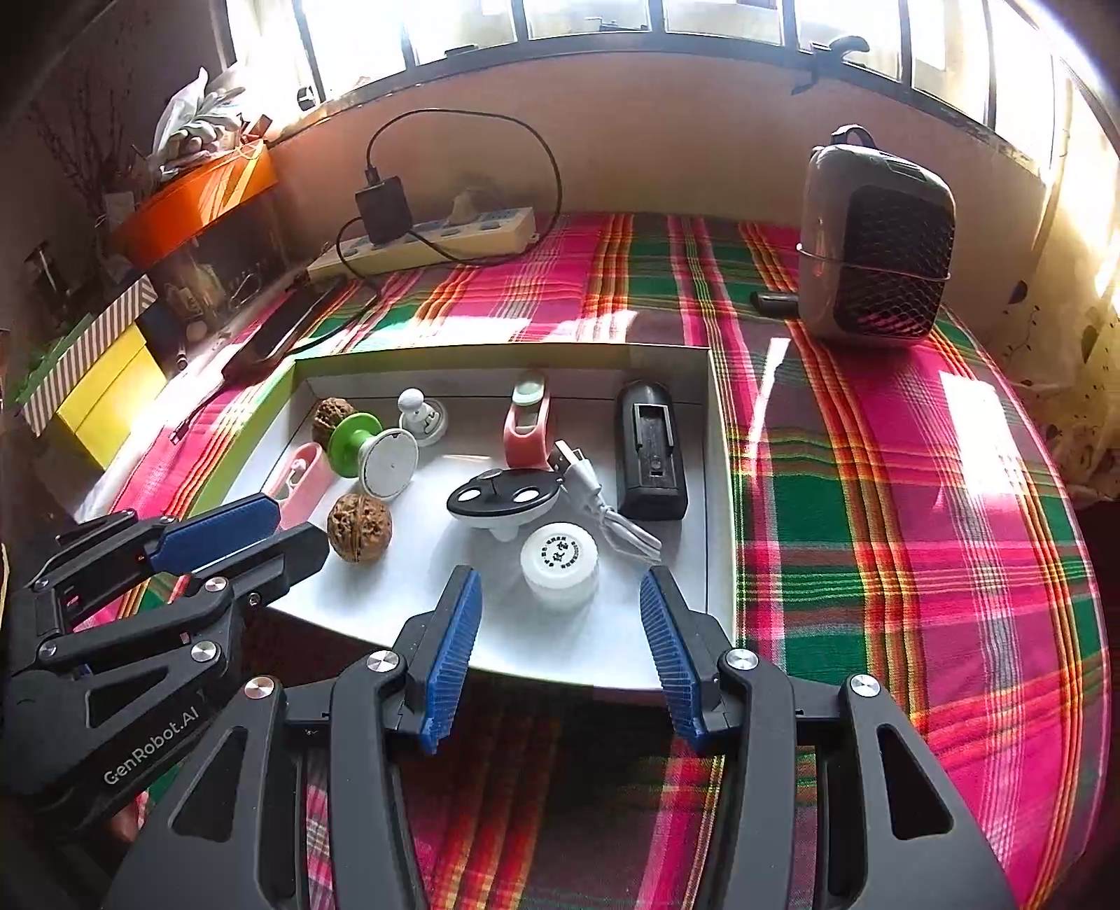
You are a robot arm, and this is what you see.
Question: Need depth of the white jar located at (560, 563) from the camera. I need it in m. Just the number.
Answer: 0.144

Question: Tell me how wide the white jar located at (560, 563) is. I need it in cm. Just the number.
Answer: 2.6

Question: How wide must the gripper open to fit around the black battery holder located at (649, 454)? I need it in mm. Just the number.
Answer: 25

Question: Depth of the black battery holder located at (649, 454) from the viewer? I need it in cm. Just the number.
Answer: 16.6

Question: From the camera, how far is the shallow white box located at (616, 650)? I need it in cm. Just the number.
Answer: 14.1

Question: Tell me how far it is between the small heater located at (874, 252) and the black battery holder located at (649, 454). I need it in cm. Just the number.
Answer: 19.0

